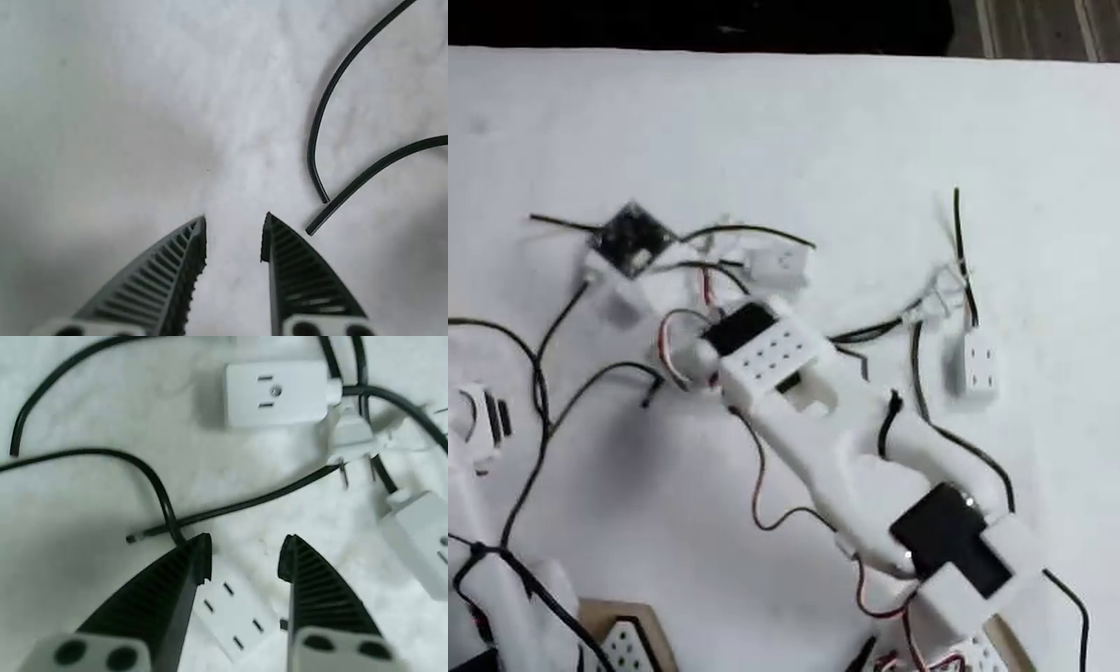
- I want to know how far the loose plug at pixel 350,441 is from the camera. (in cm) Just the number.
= 15.4
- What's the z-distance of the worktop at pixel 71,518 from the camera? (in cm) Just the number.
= 16.2
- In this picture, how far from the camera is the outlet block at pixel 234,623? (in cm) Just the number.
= 15.5
